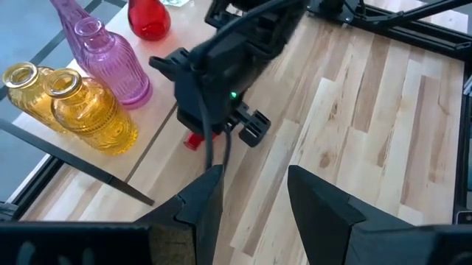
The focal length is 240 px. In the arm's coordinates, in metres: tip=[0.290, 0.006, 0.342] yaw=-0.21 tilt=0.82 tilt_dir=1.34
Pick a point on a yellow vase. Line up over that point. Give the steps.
Yellow vase: at (89, 112)
Where the gripper would land: (240, 234)
Error right in the image ≈ -0.162 m
Error up in the image ≈ 0.099 m
Image right, in the arm's axes = (cos(yaw), sin(yaw)) = (cos(-0.21), sin(-0.21)) = (0.978, -0.208)
Image up, in the arm's axes = (-sin(yaw), cos(yaw)) = (0.208, 0.978)
Move = error right * image right + error up * image up = -0.162 * (0.978, -0.208) + 0.099 * (0.208, 0.978) = (-0.138, 0.131) m
New position = tip + move = (0.290, 0.006) + (-0.138, 0.131) = (0.152, 0.137) m
Distance to move = sqrt((-0.138)^2 + 0.131^2) = 0.190 m
Already lined up (within 0.02 m)? 0.190 >= 0.02, so no
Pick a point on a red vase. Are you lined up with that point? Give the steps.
Red vase: at (148, 14)
Where the gripper would land: (240, 234)
Error right in the image ≈ -0.150 m
Error up in the image ≈ 0.310 m
Image right, in the arm's axes = (cos(yaw), sin(yaw)) = (cos(-0.21), sin(-0.21)) = (0.978, -0.208)
Image up, in the arm's axes = (-sin(yaw), cos(yaw)) = (0.208, 0.978)
Move = error right * image right + error up * image up = -0.150 * (0.978, -0.208) + 0.310 * (0.208, 0.978) = (-0.082, 0.334) m
New position = tip + move = (0.290, 0.006) + (-0.082, 0.334) = (0.208, 0.340) m
Distance to move = sqrt((-0.082)^2 + 0.334^2) = 0.344 m
Lined up (within 0.02 m)? 0.344 >= 0.02, so no
